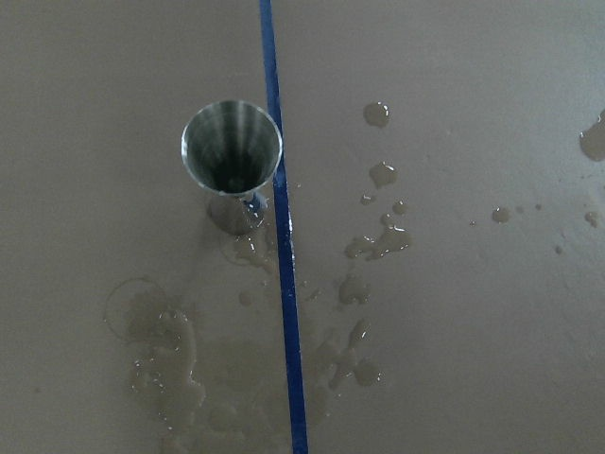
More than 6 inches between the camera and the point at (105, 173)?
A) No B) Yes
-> B) Yes
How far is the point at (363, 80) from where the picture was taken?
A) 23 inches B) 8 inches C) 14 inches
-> C) 14 inches
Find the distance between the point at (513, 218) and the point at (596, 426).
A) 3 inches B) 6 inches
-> B) 6 inches
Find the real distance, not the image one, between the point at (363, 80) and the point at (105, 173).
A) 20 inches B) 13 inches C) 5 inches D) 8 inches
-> D) 8 inches
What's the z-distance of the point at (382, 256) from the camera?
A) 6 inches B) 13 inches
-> B) 13 inches
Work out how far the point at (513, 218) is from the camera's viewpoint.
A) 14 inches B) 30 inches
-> A) 14 inches
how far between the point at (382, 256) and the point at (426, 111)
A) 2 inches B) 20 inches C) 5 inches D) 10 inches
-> C) 5 inches
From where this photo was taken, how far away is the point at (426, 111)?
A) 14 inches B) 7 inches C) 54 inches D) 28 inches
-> A) 14 inches
